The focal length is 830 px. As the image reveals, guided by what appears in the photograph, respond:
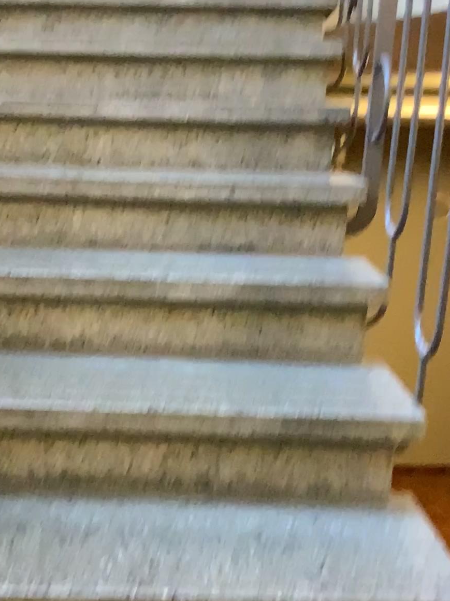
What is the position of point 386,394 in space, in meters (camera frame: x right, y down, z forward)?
(0.30, 0.18, 1.57)

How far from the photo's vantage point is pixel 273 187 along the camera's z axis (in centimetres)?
206

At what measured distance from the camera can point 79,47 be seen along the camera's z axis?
2.57m

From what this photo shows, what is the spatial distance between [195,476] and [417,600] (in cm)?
43

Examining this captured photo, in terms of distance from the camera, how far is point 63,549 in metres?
1.24

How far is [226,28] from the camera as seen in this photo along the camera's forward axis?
260 cm

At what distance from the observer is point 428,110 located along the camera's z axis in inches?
62.7

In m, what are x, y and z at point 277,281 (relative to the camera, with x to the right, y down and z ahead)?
(0.11, -0.04, 1.73)

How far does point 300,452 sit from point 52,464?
17.0 inches

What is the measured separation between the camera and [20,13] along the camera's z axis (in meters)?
2.70

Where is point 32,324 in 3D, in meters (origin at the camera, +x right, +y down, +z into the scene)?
(-0.39, 0.05, 1.64)

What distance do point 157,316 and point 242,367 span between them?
0.67 ft

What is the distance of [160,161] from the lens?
2203 millimetres

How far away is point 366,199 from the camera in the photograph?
5.86ft

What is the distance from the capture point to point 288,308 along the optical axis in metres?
1.68

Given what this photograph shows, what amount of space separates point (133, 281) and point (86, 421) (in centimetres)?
39

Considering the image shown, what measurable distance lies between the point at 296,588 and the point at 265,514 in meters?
0.24
